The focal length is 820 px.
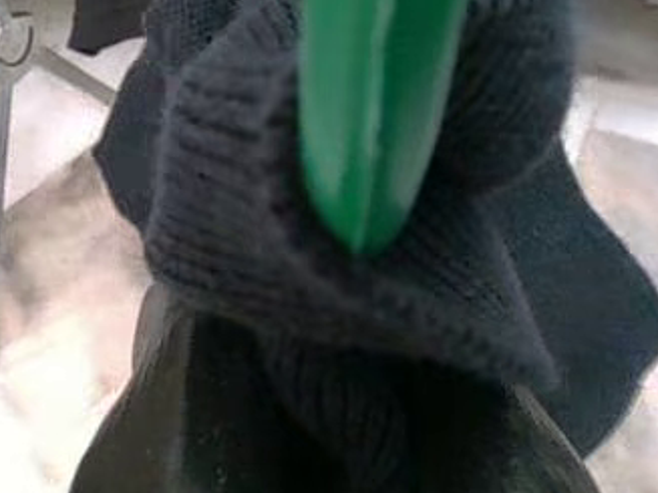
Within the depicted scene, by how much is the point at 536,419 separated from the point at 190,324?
0.028m

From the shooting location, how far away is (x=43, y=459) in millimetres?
832

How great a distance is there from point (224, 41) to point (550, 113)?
0.026 meters

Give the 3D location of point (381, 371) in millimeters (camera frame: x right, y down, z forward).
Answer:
(4, 10, 64)

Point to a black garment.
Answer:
(405, 298)

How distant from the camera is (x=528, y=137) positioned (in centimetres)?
6.4

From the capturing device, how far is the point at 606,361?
10.9 cm

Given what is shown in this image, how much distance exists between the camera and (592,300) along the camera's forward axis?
0.349 ft

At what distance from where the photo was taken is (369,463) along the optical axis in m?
0.062

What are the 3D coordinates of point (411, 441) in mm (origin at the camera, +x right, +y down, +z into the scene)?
(6, 15, 63)

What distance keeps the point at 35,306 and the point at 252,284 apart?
3.139ft

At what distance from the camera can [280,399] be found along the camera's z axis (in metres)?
0.063

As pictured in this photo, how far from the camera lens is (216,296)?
0.203 ft

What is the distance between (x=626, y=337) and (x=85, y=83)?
0.937 meters

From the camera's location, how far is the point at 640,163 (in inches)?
44.70
